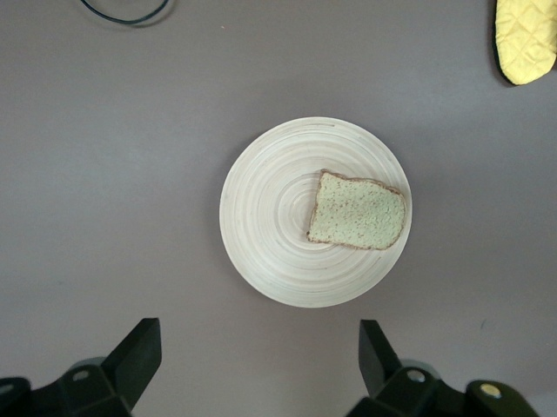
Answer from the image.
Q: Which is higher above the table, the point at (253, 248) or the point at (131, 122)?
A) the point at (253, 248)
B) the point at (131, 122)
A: A
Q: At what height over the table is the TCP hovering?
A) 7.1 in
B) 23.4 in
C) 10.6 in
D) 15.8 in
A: D
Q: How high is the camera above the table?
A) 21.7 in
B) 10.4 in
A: A
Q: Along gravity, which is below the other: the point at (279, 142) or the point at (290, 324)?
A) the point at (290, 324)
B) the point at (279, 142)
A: A
